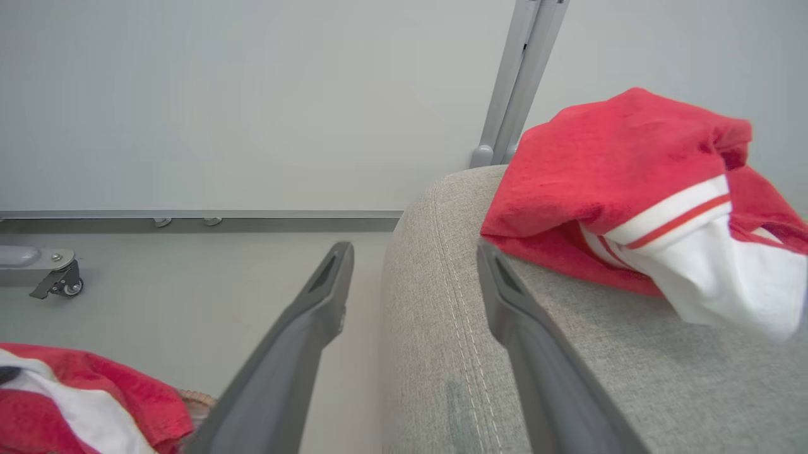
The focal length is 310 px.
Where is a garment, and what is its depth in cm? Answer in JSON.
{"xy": [635, 205], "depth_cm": 13.0}
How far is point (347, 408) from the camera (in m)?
0.44
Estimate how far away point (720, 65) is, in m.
0.52
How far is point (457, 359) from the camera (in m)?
0.18
